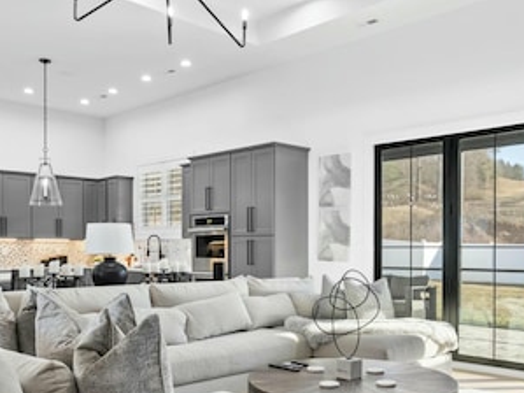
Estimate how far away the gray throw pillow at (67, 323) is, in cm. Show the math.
Opposite edges: (53, 293), (53, 360)
Actual size ~ 25.8 cm
Size in the image = 360 - 293 = 67 px
Focal length ~ 590 px
Depth = focal length * actual size / size in the image = 590 * 25.8 / 67 = 227.2 cm
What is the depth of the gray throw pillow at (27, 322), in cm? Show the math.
Opposite edges: (27, 289), (25, 353)
Actual size ~ 28.3 cm
Size in the image = sqrt((27 - 25)**2 + (353 - 289)**2) = 64 px
Depth = focal length * actual size / size in the image = 590 * 28.3 / 64 = 260.9 cm
